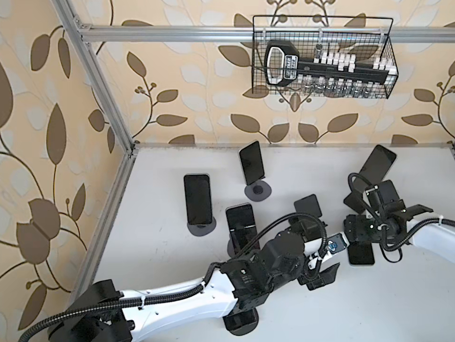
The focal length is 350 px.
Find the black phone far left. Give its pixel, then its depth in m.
(198, 194), 0.953 m
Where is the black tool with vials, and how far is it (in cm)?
(283, 64), 85.7 cm
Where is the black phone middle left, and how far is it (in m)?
(241, 222), 0.889 m
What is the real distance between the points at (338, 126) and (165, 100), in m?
0.585
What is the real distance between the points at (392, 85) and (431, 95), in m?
0.321
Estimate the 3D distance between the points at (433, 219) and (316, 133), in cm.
65.3
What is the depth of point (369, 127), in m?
1.205
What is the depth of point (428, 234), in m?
0.613
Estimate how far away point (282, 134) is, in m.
1.234
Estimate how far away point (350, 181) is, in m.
0.792
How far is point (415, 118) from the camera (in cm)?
117.1
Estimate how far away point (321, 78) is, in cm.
88.9
